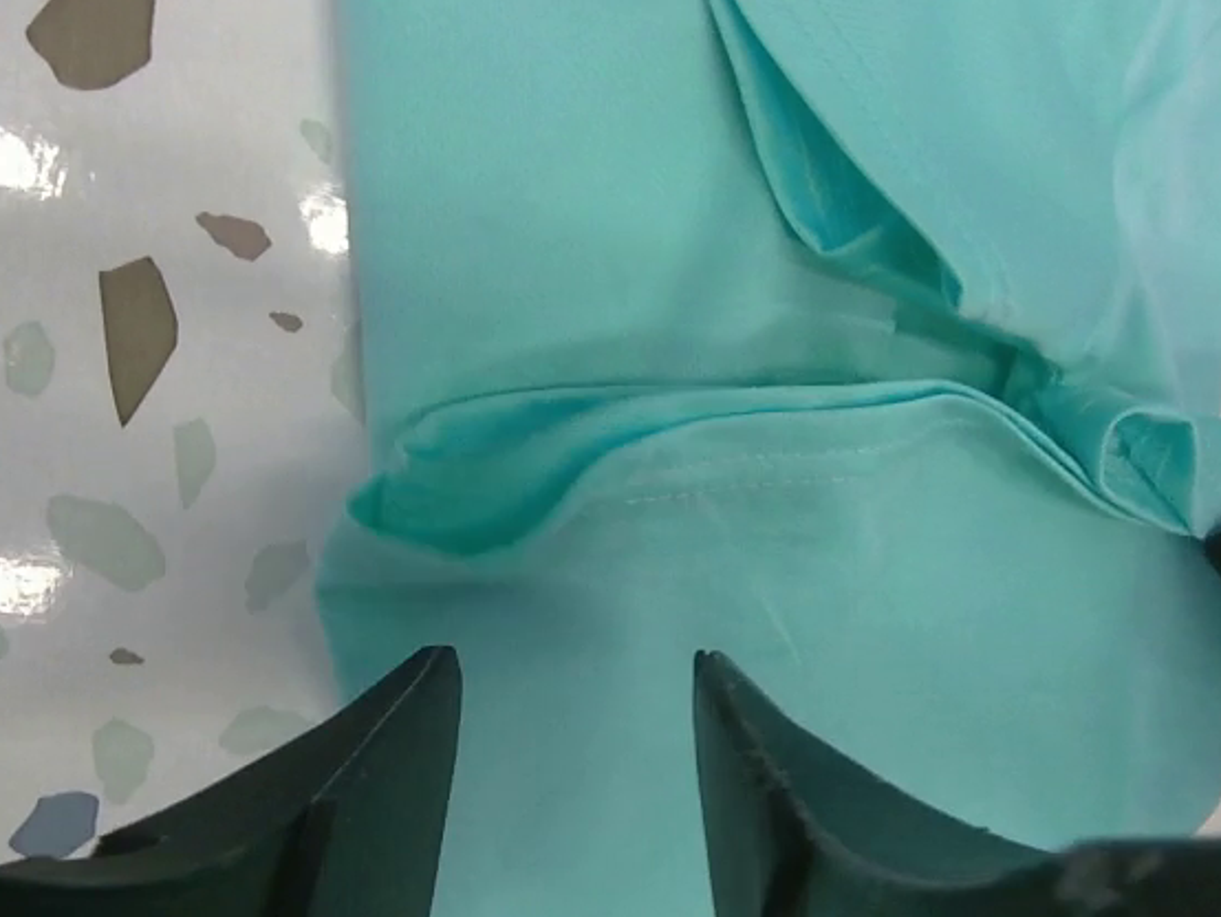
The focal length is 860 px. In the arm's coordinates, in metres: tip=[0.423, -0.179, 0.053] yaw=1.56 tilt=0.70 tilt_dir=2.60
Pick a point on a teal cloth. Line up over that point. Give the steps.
Teal cloth: at (798, 318)
Where the gripper would land: (527, 618)
Error right in the image ≈ 0.061 m
Error up in the image ≈ 0.058 m
Image right, in the arm's axes = (cos(yaw), sin(yaw)) = (cos(1.56), sin(1.56)) = (0.011, 1.000)
Image up, in the arm's axes = (-sin(yaw), cos(yaw)) = (-1.000, 0.011)
Move = error right × image right + error up × image up = 0.061 × (0.011, 1.000) + 0.058 × (-1.000, 0.011) = (-0.057, 0.062) m
New position = tip + move = (0.423, -0.179) + (-0.057, 0.062) = (0.366, -0.117) m
Distance to move = √((-0.057)² + 0.062²) = 0.084 m
Lined up already (within 0.02 m)? 0.084 ≥ 0.02, so no
